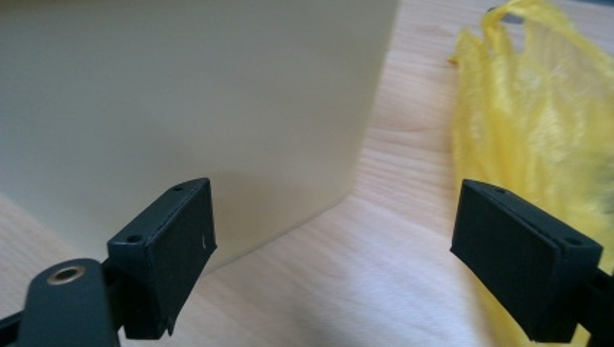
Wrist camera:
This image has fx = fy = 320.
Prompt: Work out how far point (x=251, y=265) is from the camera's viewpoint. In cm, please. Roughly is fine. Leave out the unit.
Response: 16

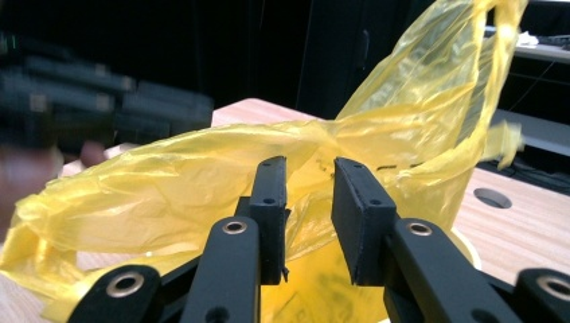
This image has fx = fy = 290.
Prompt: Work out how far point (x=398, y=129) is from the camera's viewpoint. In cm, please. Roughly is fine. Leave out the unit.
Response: 17

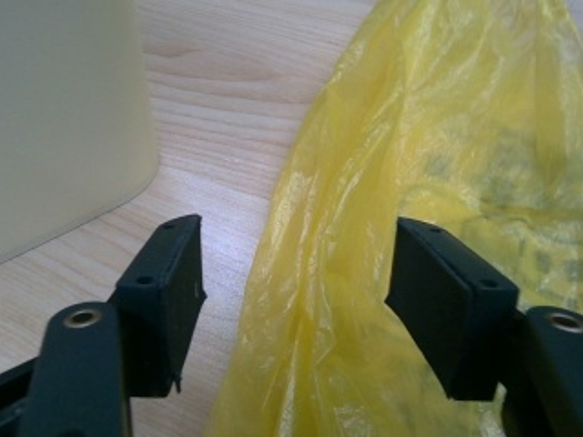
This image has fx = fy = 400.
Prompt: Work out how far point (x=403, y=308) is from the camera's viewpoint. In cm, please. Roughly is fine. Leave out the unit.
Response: 9

